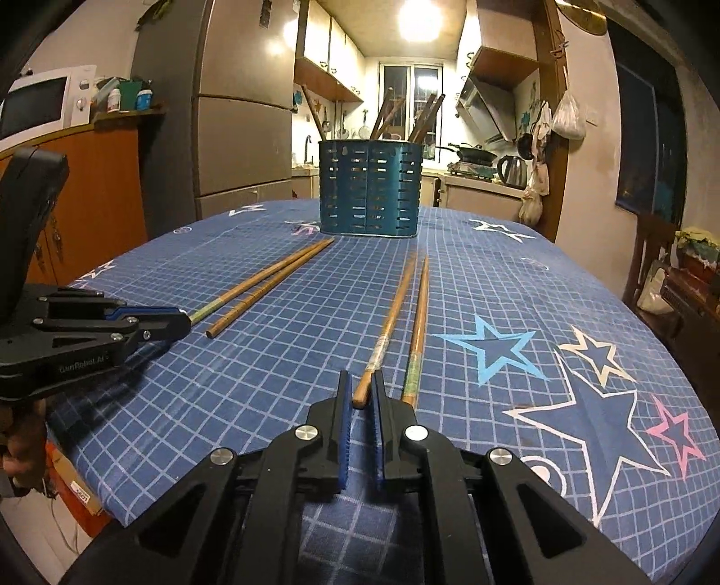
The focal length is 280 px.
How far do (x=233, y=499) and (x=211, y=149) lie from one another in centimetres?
96.7

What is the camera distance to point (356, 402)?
0.118 metres

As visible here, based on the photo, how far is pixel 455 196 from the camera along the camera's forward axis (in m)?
1.392

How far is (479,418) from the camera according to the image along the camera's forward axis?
0.375 ft

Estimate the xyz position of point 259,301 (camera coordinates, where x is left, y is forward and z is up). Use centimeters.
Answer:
(7.9, 21.2, 0.4)

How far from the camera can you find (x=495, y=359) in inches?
6.03

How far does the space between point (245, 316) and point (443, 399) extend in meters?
0.146

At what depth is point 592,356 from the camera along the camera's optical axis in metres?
0.148

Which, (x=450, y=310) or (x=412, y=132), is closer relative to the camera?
(x=450, y=310)

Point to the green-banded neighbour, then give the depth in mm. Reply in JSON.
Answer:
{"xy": [419, 324], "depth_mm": 179}

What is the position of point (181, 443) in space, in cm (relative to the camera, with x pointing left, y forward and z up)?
(7.9, 9.4, -6.1)

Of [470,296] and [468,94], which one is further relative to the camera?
[468,94]

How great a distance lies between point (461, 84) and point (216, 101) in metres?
2.120

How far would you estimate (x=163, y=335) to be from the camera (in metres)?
0.141

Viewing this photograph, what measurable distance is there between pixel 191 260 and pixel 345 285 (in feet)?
0.708

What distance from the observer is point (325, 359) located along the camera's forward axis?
15.4cm

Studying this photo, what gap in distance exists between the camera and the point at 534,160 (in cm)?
106.3

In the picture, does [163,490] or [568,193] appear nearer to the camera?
[163,490]
